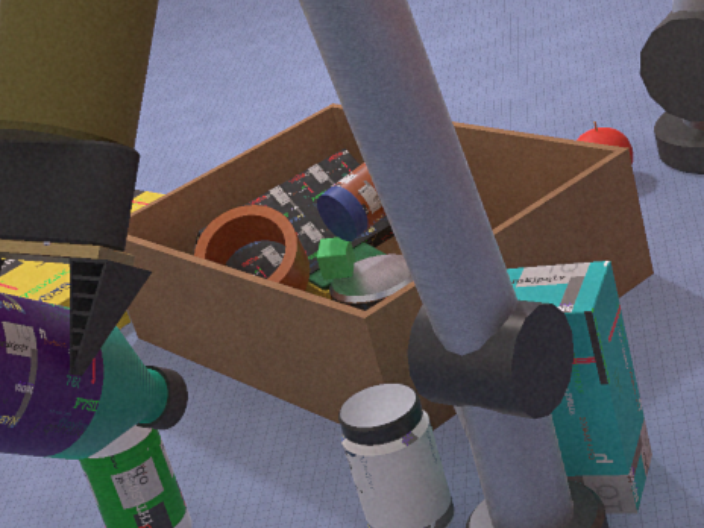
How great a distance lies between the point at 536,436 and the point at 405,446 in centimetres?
10.9

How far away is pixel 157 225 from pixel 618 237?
1.469 feet

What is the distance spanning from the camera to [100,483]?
1084 millimetres

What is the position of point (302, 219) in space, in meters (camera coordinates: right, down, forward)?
(-0.048, -0.043, 1.443)

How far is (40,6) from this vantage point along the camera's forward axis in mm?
625

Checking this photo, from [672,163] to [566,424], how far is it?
0.547 metres

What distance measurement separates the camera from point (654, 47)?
1419 millimetres

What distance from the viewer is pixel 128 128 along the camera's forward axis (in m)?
0.642

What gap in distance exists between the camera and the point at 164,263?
1.325 m

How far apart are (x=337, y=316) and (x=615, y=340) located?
0.231 m

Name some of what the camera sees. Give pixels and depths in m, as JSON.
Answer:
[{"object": "cube", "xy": [336, 258], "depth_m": 1.350}, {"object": "jar", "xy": [396, 466], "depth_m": 1.005}]

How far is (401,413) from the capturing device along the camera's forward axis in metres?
1.002

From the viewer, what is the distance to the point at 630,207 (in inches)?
49.85

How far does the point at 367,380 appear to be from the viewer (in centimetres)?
114.1

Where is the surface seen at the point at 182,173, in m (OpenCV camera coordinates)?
(-0.211, -0.112, 1.843)
